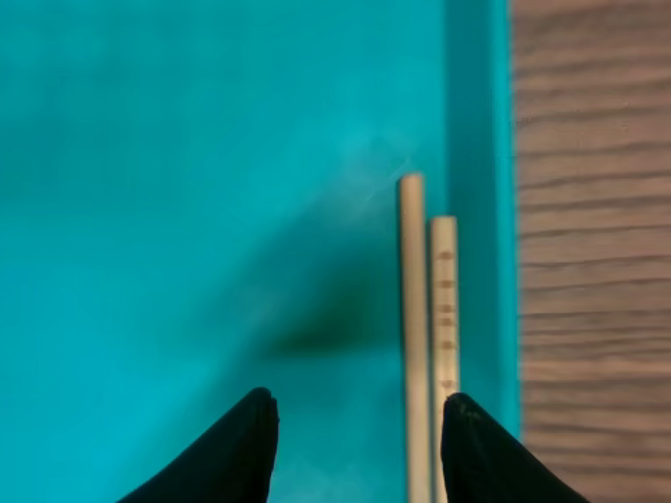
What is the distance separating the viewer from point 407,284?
13.8 cm

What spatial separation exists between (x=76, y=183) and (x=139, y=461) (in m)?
0.087

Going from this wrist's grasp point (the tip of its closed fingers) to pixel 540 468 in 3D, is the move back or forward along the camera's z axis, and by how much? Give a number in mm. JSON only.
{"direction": "back", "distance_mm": 34}

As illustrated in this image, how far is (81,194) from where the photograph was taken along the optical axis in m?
0.143

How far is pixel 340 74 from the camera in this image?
0.468ft

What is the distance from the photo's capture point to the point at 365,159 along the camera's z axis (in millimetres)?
142

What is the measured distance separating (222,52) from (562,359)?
14.5cm

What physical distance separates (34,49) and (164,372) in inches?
4.21

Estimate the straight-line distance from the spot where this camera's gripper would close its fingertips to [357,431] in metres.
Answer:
0.049

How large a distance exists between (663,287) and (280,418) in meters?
0.131

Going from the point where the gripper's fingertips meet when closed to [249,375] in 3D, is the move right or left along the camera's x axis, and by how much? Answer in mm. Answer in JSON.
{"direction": "left", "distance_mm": 31}

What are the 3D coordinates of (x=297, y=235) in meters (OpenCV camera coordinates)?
(-0.012, -0.005, 0.142)

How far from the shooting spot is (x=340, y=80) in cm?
14.3

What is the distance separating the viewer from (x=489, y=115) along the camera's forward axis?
12.8 cm

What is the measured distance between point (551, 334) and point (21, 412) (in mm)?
165

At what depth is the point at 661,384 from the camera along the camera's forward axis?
5.58 inches

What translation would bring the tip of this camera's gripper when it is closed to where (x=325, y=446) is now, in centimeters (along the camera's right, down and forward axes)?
(-0.8, 2.6, 4.5)

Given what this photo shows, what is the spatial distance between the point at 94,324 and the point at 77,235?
0.091 feet

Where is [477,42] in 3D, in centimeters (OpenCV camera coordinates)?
(4.2, -6.2, 13.2)

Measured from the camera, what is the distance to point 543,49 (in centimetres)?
14.5

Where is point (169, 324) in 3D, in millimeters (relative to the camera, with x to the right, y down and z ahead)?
(-50, 22, 141)

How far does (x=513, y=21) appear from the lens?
0.474 feet
